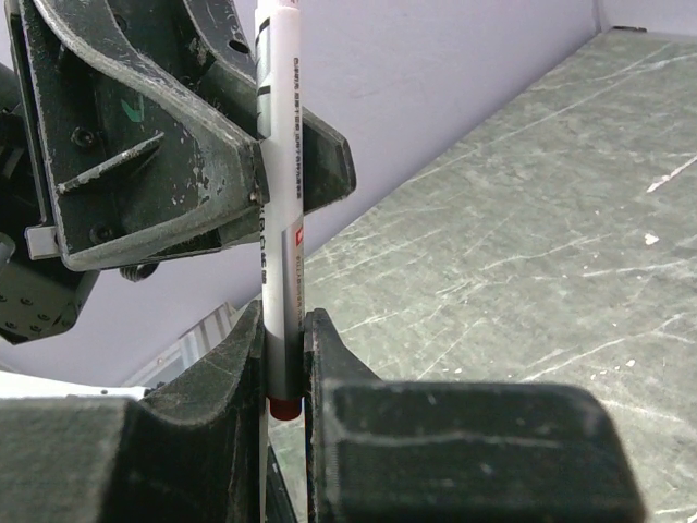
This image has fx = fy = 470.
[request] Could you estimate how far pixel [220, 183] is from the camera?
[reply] ~10.0 cm.
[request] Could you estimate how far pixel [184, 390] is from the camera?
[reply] ~8.0 cm.
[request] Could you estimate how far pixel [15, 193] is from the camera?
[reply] ~21.8 cm.
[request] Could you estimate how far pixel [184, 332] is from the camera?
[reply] ~73.4 cm.
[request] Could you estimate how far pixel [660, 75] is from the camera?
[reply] ~61.2 cm.
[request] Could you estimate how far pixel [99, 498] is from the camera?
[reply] ~3.4 cm.
